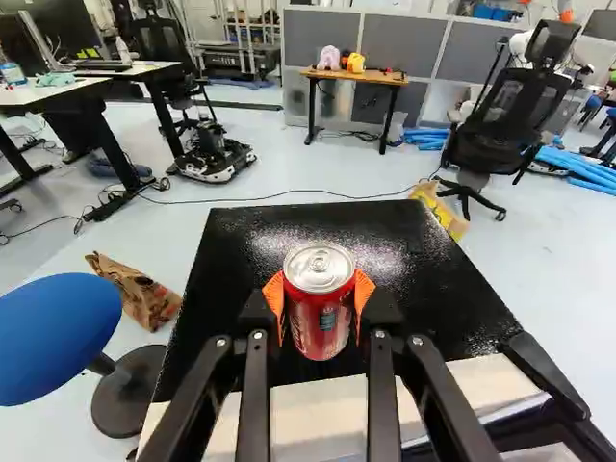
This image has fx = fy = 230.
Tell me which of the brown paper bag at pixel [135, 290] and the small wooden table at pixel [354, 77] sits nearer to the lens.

The brown paper bag

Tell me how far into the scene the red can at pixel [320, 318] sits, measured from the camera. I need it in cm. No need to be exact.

17 cm

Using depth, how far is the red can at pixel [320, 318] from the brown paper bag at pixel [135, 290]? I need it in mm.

1091 mm

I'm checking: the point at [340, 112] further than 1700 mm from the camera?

Yes

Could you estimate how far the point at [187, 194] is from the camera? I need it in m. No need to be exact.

1.86 m

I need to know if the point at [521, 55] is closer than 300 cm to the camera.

Yes

